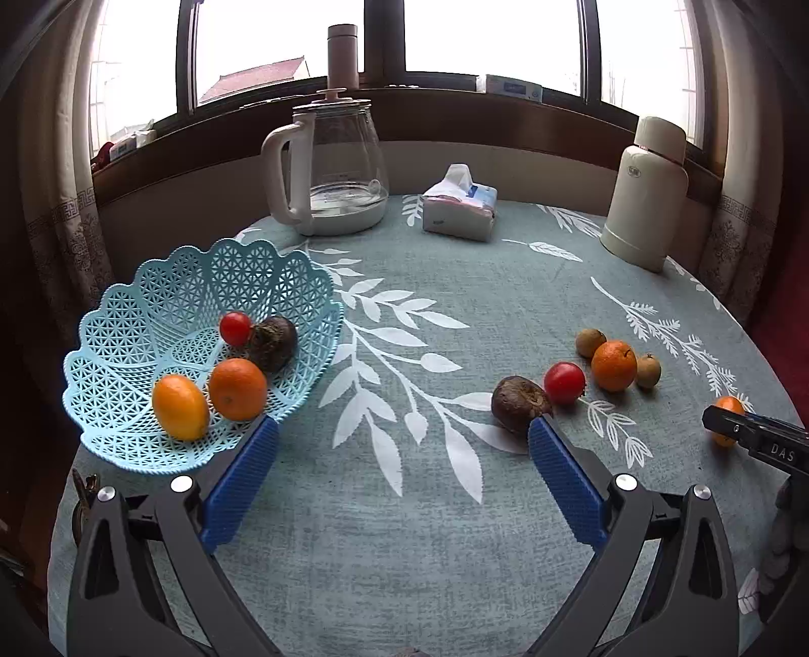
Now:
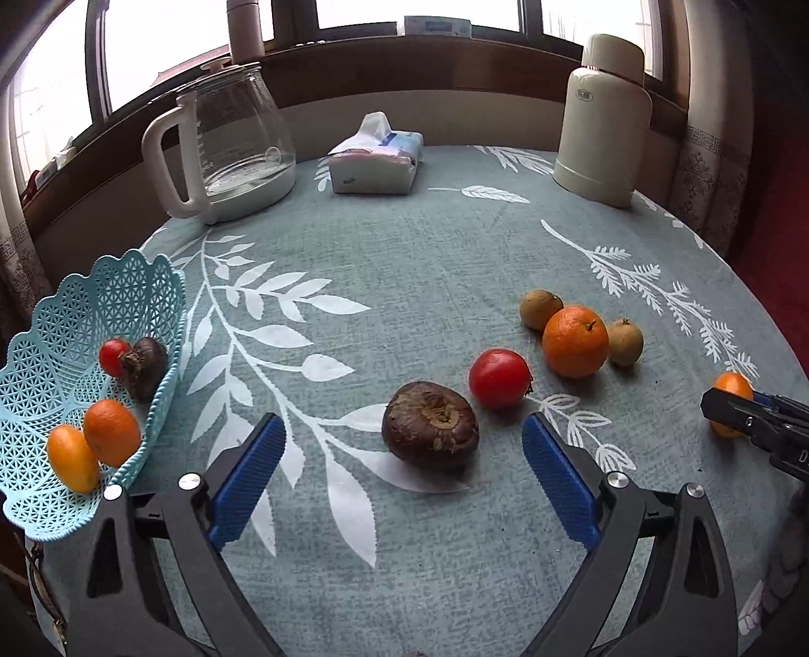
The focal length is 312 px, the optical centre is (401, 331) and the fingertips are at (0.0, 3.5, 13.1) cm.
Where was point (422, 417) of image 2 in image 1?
[522, 396]
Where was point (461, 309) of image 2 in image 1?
[534, 336]
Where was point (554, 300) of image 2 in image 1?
[601, 337]
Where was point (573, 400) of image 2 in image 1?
[610, 405]
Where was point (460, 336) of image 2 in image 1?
[535, 354]
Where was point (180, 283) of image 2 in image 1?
[324, 278]
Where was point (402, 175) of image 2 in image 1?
[485, 226]
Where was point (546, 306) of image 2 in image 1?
[595, 340]
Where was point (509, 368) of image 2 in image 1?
[572, 375]
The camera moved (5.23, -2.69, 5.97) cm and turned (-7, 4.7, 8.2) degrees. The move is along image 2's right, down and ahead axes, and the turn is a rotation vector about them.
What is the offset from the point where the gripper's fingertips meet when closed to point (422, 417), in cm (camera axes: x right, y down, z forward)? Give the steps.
Same point in image 1: (522, 396)
Lens distortion: small
Without the rotation = (522, 396) rotated by (7, -4.7, -8.2) degrees = (497, 341)
Parallax in y = 341 − 417 = -76 px
Pixels from centre = 341 − 331 = 10 px
Depth = (focal length × move down − pixels from centre × move ahead) ÷ parallax = (312 × (-2.69) − 10 × 5.97) ÷ (-76) = (-839.28 − 59.7) ÷ (-76) = -898.98 ÷ (-76) = 11.8 cm
Right of the camera = (x − centre x) × depth ÷ focal length = (422 − 401) × 11.8 ÷ 312 = 0.8 cm
Down from the camera = (y − centre y) × depth ÷ focal length = (417 − 331) × 11.8 ÷ 312 = 3.3 cm
Offset = (right, down, depth) − fingertips = (0.8, 3.3, 11.8) − (0.0, 3.5, 13.1) = (0.8, -0.2, -1.3) cm
Between the fingers? yes
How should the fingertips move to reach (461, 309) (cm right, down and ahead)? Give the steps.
Same point in image 1: (534, 336)
Lens distortion: too large to triangulate
Depth by eye ≈ 19.5 cm
Right of the camera = (x − centre x) × depth ÷ focal length = (461 − 401) × 19.5 ÷ 312 = 3.8 cm
Down from the camera = (y − centre y) × depth ÷ focal length = (309 − 331) × 19.5 ÷ 312 = -1.4 cm
Offset = (right, down, depth) − fingertips = (3.8, -1.4, 19.5) − (0.0, 3.5, 13.1) = (3.8, -4.9, 6.4) cm
Between the fingers? no
